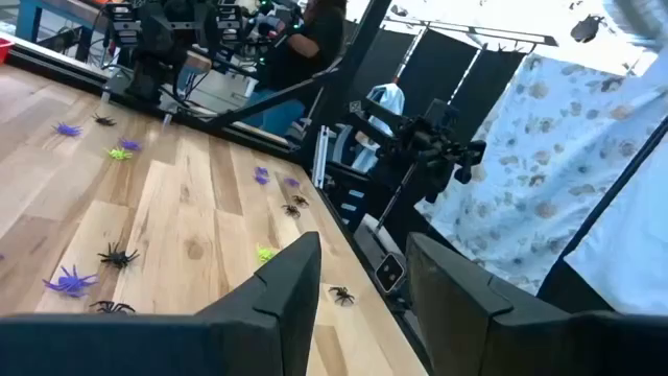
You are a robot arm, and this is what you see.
**Question:** Checking: how far is point <550, 64> from my camera right now? Give it in millimetres. Format: JSON
**Answer:** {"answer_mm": 1760}

**Question:** Checking: how far is point <470, 272> from my camera right now? Give it in millimetres. Format: JSON
**Answer:** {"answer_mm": 77}

**Question:** Checking: how far is point <314, 114> from my camera right now? Give it in millimetres. Format: JSON
**Answer:** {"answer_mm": 771}

**Question:** Checking: how far is point <386, 52> from my camera right now? Give it in millimetres. Format: JSON
**Answer:** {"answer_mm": 2621}

**Question:** Checking: how far is point <37, 31> from my camera right now? Give it in millimetres. Format: JSON
**Answer:** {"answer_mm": 1330}

**Question:** Checking: how far is point <283, 247> from my camera right now? Give it in millimetres. Format: JSON
**Answer:** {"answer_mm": 466}

